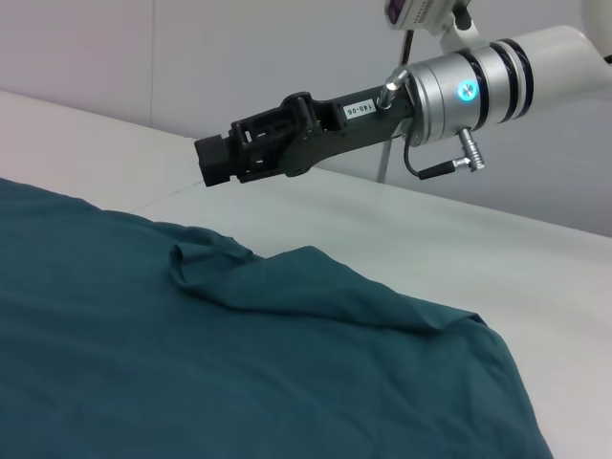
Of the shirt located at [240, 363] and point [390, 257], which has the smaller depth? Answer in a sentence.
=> Checking the shirt located at [240, 363] against point [390, 257], the one with less depth is the shirt located at [240, 363].
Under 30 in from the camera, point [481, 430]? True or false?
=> true
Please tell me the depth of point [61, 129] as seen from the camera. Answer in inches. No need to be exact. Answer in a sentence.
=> The depth of point [61, 129] is 34 in.
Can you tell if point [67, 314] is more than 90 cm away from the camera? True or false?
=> false
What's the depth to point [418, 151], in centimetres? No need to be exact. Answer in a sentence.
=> From the viewpoint of this photo, point [418, 151] is 78 cm away.
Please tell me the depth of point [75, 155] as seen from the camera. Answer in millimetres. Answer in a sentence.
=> From the viewpoint of this photo, point [75, 155] is 756 mm away.
